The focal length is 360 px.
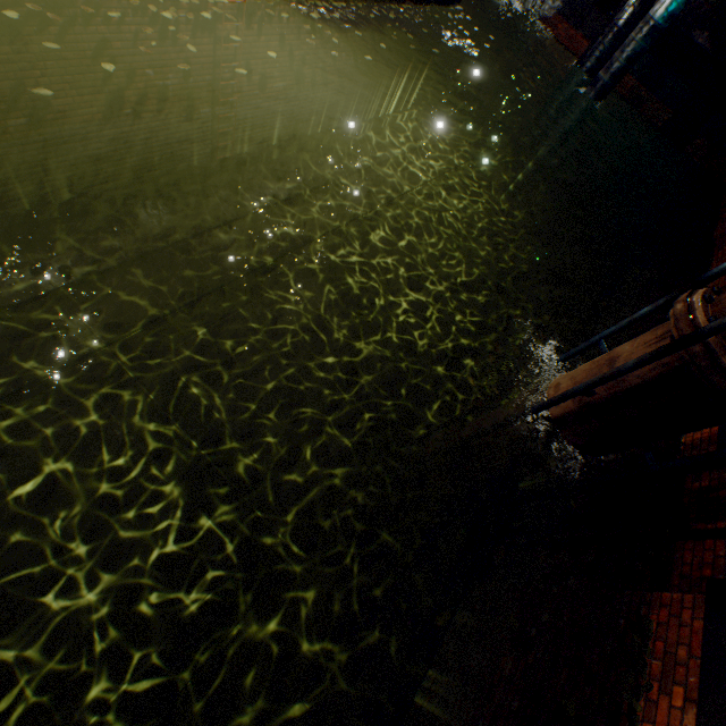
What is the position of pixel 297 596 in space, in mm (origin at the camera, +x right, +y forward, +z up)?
(-1045, 5816, -3735)

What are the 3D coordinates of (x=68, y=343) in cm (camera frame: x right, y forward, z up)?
(-507, 625, 34)

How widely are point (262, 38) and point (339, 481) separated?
8689mm

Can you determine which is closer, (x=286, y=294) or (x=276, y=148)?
(x=286, y=294)

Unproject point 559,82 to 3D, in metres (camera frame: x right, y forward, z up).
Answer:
(7.55, 13.93, 10.77)

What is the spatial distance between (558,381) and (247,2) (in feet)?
26.4

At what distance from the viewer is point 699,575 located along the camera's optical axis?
12.1 feet

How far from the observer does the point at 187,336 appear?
726cm

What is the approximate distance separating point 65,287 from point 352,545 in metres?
6.83

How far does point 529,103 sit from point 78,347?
17850 millimetres

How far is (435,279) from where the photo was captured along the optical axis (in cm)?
1112

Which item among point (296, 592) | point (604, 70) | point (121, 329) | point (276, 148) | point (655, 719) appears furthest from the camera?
point (604, 70)

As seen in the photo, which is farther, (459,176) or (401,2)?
(459,176)

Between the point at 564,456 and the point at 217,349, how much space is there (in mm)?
6405

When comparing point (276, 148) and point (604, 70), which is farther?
point (604, 70)

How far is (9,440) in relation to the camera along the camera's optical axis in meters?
5.50

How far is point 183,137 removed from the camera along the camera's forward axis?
733 centimetres

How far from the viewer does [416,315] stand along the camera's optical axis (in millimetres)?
10109

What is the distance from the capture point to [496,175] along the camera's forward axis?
49.8 feet

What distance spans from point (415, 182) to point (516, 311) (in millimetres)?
5697

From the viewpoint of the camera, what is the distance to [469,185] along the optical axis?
14414 millimetres

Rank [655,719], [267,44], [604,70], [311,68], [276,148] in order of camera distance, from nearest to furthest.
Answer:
[655,719] → [267,44] → [311,68] → [276,148] → [604,70]

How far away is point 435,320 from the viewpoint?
33.8ft
